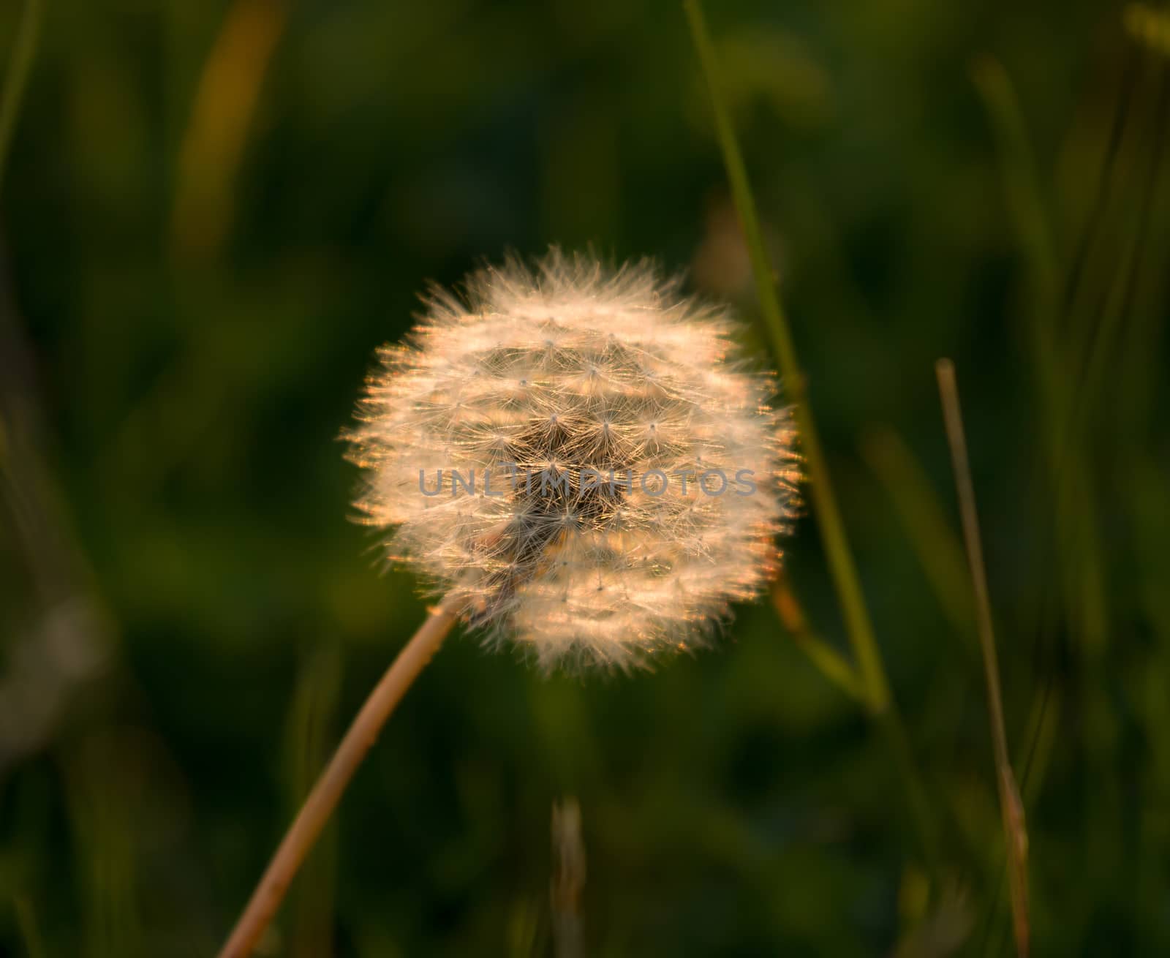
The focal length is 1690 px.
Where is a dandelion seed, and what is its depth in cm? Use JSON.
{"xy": [579, 460], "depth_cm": 15.6}
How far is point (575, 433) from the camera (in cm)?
15.7
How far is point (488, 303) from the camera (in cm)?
17.1
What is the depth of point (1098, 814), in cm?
19.2
